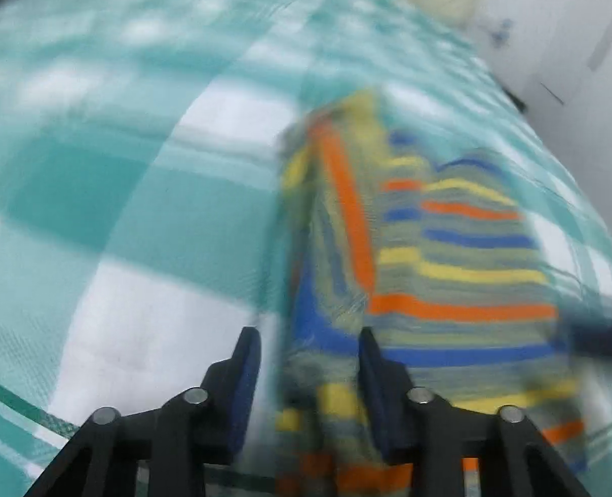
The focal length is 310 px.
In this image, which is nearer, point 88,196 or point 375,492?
point 375,492

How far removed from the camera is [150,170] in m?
0.148

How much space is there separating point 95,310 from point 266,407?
0.077m

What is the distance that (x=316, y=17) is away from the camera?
588mm

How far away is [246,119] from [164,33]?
0.213 metres

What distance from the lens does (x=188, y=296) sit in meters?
0.120

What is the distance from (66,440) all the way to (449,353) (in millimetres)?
168

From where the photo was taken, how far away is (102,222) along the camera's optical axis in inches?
4.83

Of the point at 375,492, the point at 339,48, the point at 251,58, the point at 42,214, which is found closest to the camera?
the point at 375,492

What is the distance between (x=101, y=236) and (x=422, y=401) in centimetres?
14.0

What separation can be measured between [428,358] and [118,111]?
23.6 cm

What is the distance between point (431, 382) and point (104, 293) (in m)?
0.146

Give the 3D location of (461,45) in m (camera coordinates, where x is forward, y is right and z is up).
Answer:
(0.959, 0.631, 0.827)

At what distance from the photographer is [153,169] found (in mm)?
149

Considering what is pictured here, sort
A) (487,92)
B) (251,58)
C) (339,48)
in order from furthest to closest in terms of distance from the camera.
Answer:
(487,92) → (339,48) → (251,58)

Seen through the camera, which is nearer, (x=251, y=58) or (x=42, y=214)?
(x=42, y=214)

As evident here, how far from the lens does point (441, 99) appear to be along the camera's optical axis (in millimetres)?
389

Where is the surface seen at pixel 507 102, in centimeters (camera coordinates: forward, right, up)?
(73.7, 61.7, 45.1)

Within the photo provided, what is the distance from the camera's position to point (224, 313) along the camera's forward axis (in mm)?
121

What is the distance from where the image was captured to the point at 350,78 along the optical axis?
1.025 ft

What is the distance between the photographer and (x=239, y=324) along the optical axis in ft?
0.397

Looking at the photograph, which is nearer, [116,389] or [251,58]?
[116,389]

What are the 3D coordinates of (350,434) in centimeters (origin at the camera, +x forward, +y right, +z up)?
(9.5, 1.6, -6.5)
